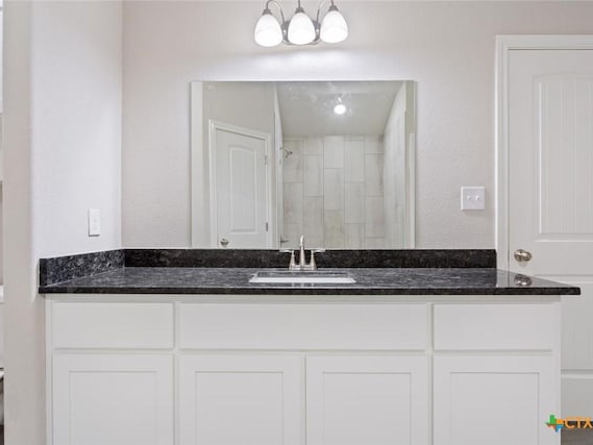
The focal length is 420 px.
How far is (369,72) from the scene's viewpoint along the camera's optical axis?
203 centimetres

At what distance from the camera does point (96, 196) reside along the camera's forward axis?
1808 mm

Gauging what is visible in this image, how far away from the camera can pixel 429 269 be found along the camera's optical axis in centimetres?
196

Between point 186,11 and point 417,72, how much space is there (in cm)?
117

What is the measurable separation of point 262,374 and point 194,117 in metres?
1.27

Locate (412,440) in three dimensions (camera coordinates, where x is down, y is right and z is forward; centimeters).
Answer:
(73, 39, 139)

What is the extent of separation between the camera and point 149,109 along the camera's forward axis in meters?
2.05

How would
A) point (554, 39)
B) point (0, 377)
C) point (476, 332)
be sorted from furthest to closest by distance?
point (554, 39), point (0, 377), point (476, 332)

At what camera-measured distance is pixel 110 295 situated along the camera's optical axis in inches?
56.5

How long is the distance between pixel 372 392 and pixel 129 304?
0.87 metres

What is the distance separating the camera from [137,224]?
2.06m

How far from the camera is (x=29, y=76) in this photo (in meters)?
1.40

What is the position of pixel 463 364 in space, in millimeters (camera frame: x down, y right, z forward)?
(472, 556, 1384)

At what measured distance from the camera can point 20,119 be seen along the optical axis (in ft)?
4.58

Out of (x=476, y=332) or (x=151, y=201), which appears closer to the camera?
(x=476, y=332)

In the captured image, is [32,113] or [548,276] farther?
[548,276]

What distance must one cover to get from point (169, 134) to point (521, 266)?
1.83m

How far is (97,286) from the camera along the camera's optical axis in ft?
4.72

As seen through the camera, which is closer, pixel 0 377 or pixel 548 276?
pixel 0 377

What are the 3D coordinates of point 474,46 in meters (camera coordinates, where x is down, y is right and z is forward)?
(-0.85, 0.86, 2.01)

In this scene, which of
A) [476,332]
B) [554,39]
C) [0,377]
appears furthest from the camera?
[554,39]

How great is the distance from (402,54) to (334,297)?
1297mm

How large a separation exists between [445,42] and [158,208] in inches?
63.6
